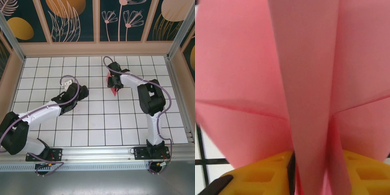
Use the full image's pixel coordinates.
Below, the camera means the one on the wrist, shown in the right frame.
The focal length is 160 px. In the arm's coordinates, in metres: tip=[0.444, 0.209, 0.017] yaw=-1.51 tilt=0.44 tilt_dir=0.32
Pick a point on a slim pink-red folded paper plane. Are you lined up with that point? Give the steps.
Slim pink-red folded paper plane: at (307, 73)
Spot straight below the gripper: (315, 158)
Gap right in the picture ≈ -0.002 m
Gap up in the picture ≈ 0.048 m
Picture right, in the arm's axes = (cos(yaw), sin(yaw)) = (cos(-1.51), sin(-1.51)) = (0.061, -0.998)
Picture up, in the arm's axes = (-sin(yaw), cos(yaw)) = (0.998, 0.061)
Move = gap right * picture right + gap up * picture up = -0.002 * (0.061, -0.998) + 0.048 * (0.998, 0.061) = (0.048, 0.005) m
Goal = tip + move = (0.444, 0.209) + (0.048, 0.005) = (0.492, 0.214) m
Length of the move = sqrt(0.048^2 + 0.005^2) = 0.048 m
Lined up (within 0.02 m)? 0.048 >= 0.02, so no
